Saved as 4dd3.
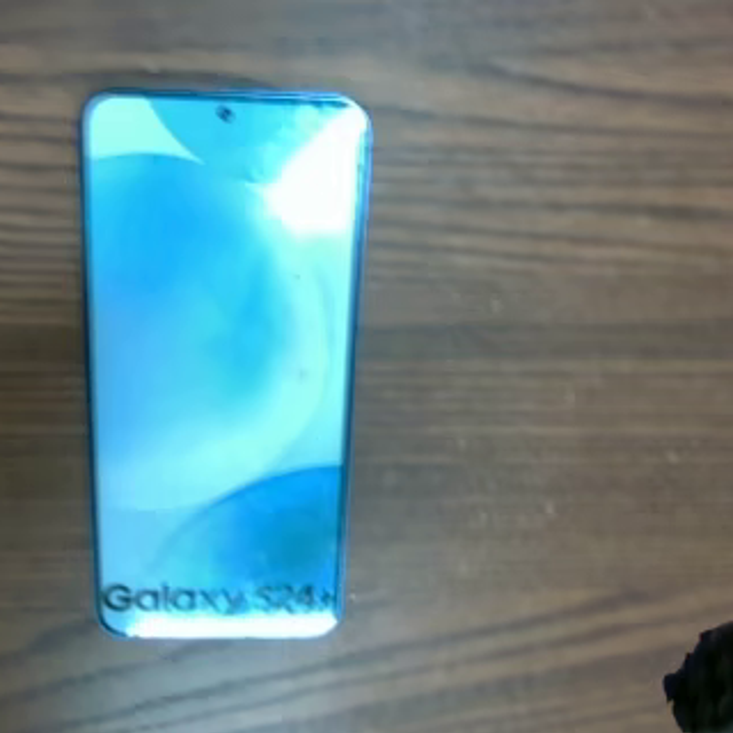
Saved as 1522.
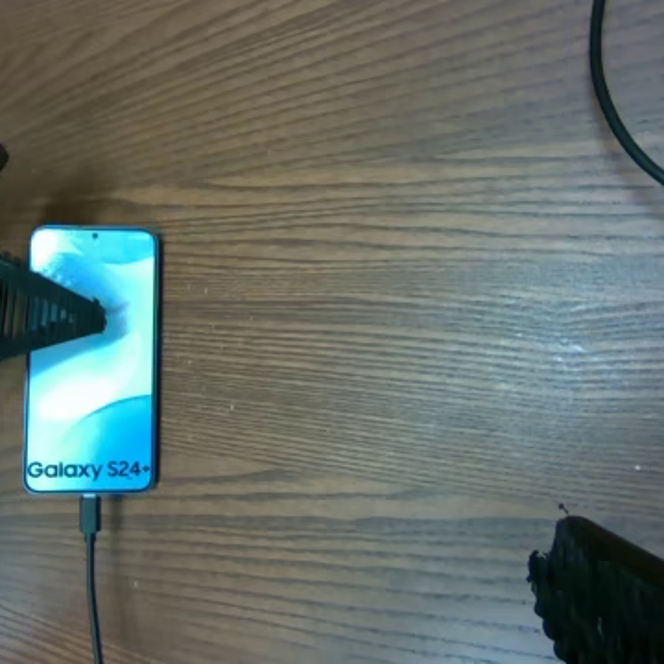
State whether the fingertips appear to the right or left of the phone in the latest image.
right
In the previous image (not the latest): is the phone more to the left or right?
left
